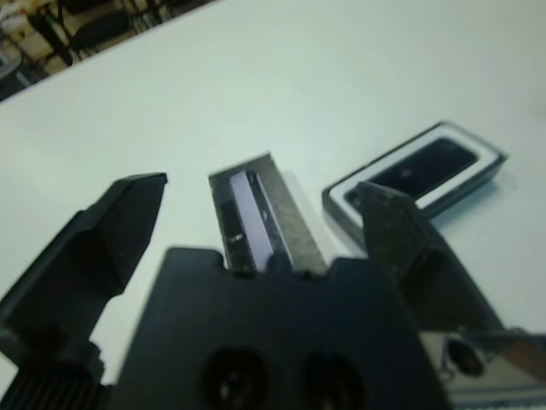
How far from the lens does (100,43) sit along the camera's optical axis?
1869mm

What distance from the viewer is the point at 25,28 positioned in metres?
1.69

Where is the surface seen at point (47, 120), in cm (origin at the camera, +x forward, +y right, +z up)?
(38.8, -32.9, 13.3)

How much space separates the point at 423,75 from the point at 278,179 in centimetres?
19.5

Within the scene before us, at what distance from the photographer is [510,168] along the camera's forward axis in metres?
0.17

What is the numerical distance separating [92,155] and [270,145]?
219 millimetres

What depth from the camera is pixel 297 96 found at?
27.2 centimetres

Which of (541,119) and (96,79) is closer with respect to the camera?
(541,119)

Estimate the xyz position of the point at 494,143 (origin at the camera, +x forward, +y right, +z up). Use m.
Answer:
(0.184, 0.176, 0.047)

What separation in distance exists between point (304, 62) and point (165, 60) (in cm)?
23.7

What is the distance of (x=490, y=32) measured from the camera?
259 mm

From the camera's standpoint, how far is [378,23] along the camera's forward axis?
321mm

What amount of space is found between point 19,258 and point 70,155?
0.452 feet

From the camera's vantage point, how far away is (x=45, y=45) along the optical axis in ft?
5.93

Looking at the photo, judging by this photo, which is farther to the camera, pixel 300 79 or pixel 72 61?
pixel 72 61

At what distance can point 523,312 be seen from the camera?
0.411ft

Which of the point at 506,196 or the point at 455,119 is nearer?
the point at 506,196
